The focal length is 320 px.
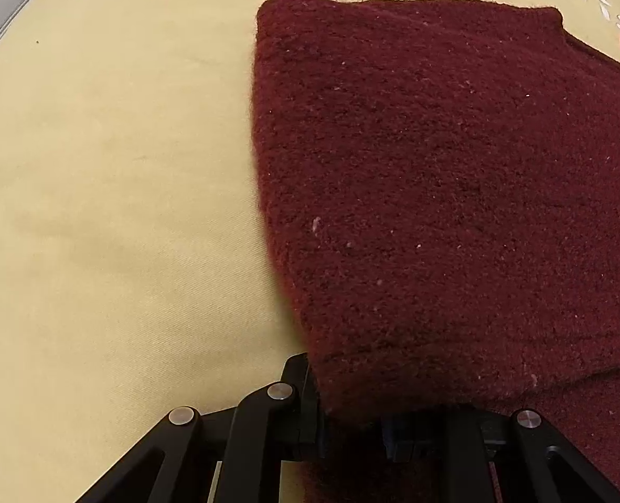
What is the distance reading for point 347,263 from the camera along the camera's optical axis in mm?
94

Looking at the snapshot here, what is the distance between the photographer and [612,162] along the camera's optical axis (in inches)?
3.73

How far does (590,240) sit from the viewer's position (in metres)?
0.09

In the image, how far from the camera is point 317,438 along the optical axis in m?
0.06

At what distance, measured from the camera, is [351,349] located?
0.08 meters

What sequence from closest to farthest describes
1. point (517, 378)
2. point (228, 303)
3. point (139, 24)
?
1. point (517, 378)
2. point (228, 303)
3. point (139, 24)

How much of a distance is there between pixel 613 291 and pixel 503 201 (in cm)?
6.1

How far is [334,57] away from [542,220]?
0.10m

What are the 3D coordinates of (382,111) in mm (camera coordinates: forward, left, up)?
(105, -25, 50)

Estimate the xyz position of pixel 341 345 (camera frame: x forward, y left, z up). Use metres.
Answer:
(0.085, -0.008, -0.025)

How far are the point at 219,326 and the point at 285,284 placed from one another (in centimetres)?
2.6

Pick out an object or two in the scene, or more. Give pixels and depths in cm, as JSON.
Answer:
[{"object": "yellow bedspread", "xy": [88, 207], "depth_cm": 11.3}, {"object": "dark red knit sweater", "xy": [456, 186], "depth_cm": 10.2}]

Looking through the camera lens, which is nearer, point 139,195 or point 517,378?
point 517,378

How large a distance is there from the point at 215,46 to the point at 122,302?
122 mm

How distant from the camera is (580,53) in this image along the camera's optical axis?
11.1cm

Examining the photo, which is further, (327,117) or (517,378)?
(327,117)

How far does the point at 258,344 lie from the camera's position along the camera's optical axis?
0.10m

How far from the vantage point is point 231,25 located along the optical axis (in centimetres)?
13.6
